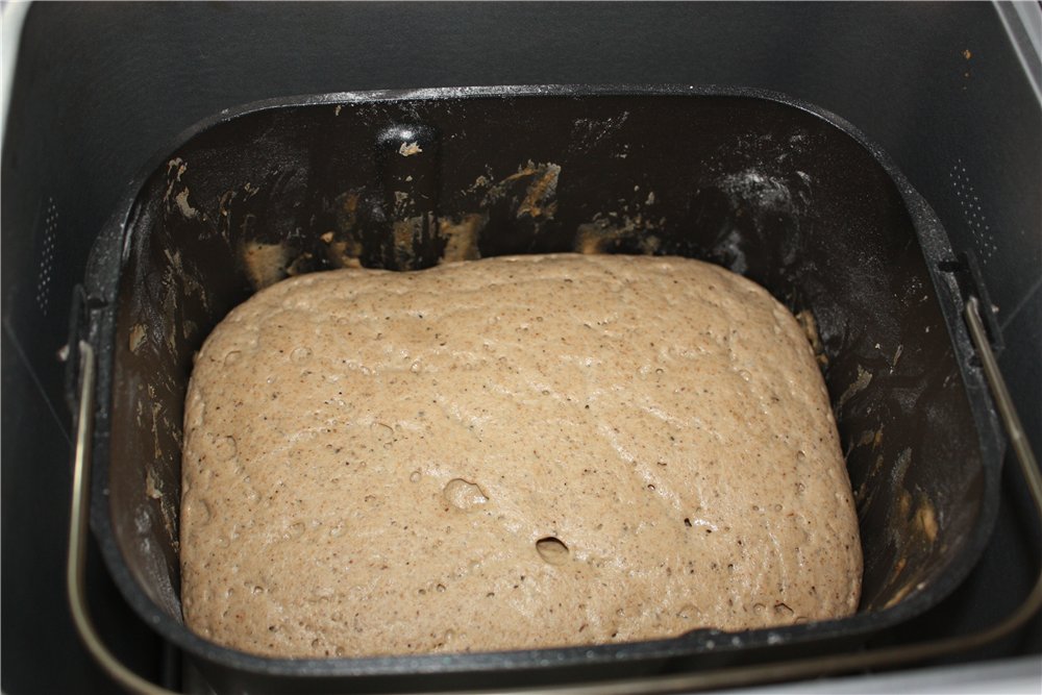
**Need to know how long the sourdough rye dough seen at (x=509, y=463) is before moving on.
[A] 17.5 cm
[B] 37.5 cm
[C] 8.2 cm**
A

